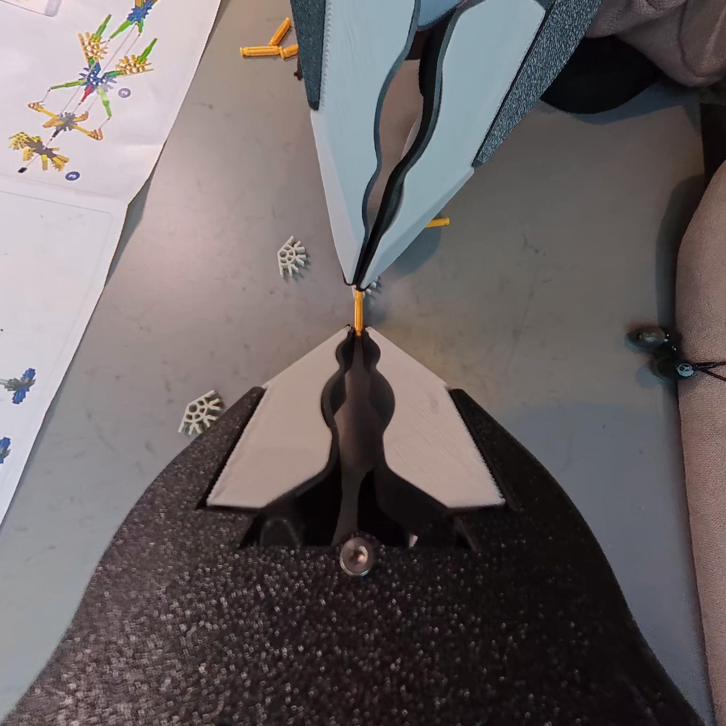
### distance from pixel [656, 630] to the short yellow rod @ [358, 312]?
roughly 0.197 metres

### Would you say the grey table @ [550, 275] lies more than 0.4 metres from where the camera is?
no

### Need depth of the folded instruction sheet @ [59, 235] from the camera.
roughly 0.156 metres

